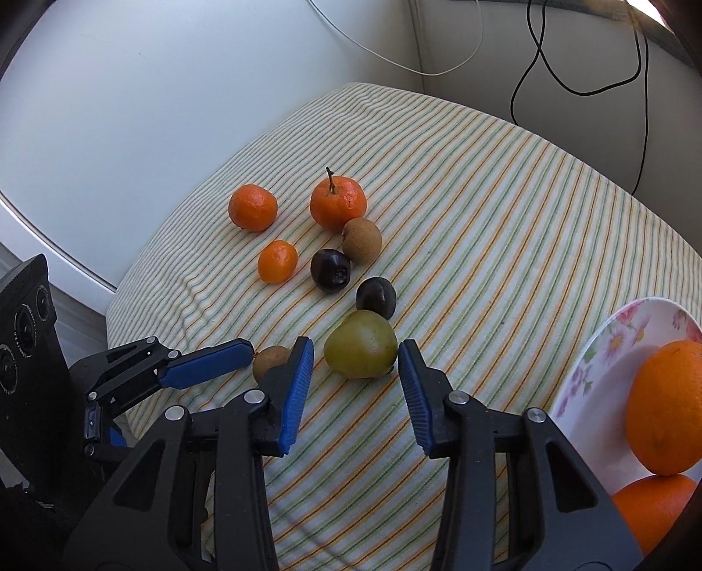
To set a sponge in the opposite half of the image from the part of the striped cloth at (513,246), should the robot put it in the right or left half?
Left
Suppose the planner flips the frame vertically. Which side, left or right, holds the striped cloth at (513,246)?
Right
